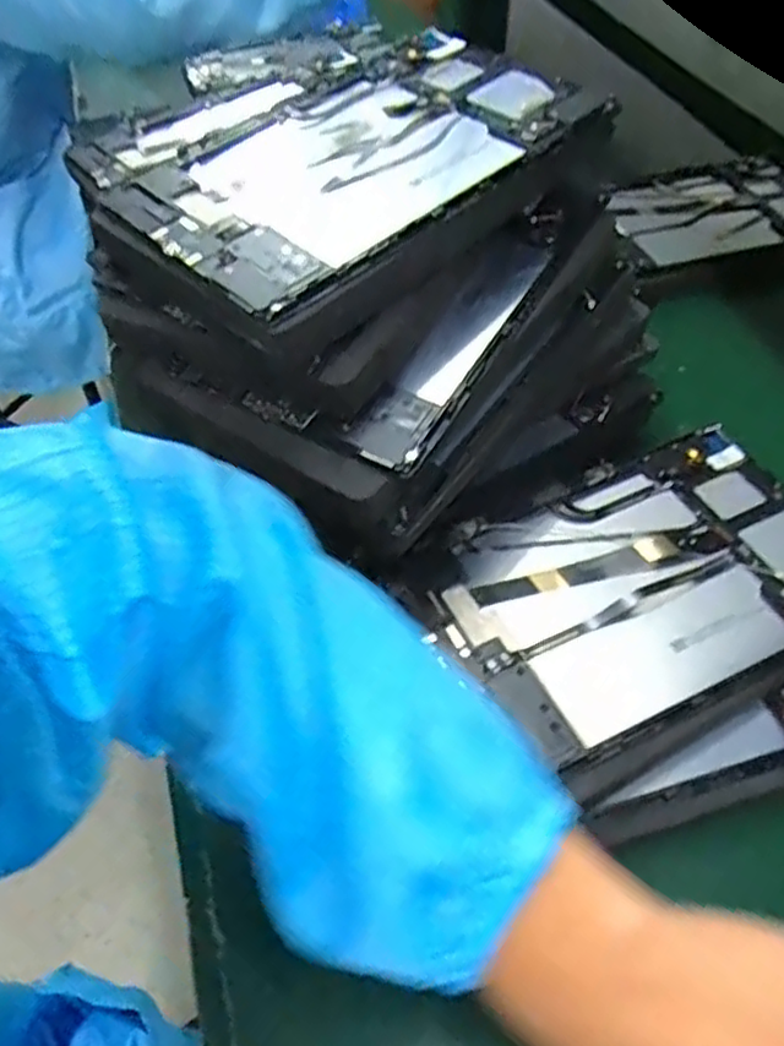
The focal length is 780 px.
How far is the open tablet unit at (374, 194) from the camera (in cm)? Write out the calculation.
Opposite edges: (67, 156), (615, 108)
Actual size ≈ 29.6 cm
Size in pixels = √((615 − 67)² + (156 − 108)²) = 550 px
Depth = focal length × actual size ÷ size in pixels = 780 × 29.6 ÷ 550 = 42.0 cm
